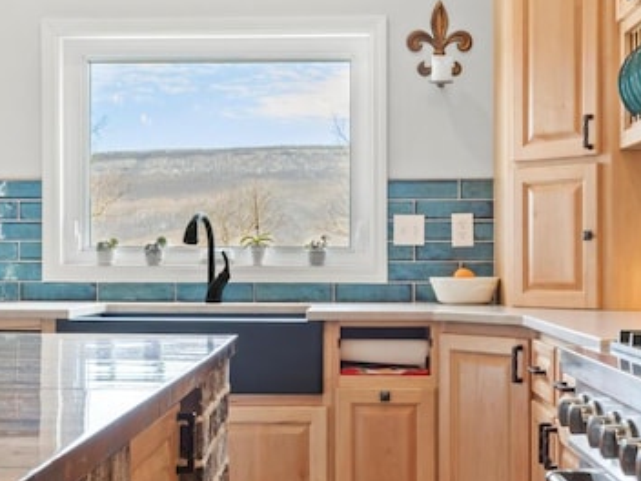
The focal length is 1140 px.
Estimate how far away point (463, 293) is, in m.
3.820
